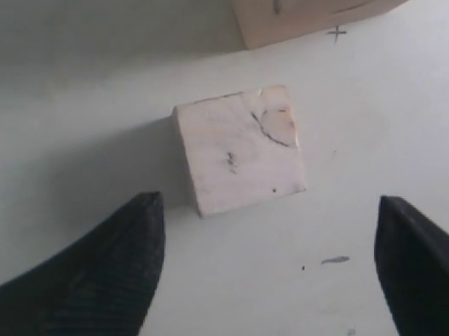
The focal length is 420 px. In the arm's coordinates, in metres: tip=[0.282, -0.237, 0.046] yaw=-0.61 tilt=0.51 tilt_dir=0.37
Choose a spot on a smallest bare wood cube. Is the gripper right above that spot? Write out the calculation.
Smallest bare wood cube: at (239, 137)
Spot straight below the gripper: (254, 210)
Error right in the image ≈ -0.006 m
Error up in the image ≈ 0.025 m
Image right, in the arm's axes = (cos(yaw), sin(yaw)) = (cos(-0.61), sin(-0.61)) = (0.820, -0.573)
Image up, in the arm's axes = (-sin(yaw), cos(yaw)) = (0.573, 0.820)
Move = error right * image right + error up * image up = -0.006 * (0.820, -0.573) + 0.025 * (0.573, 0.820) = (0.009, 0.024) m
Goal = tip + move = (0.282, -0.237) + (0.009, 0.024) = (0.291, -0.213) m
Length of the move = sqrt(0.009^2 + 0.024^2) = 0.026 m
Lined up (within 0.02 m)? 0.026 >= 0.02, so no
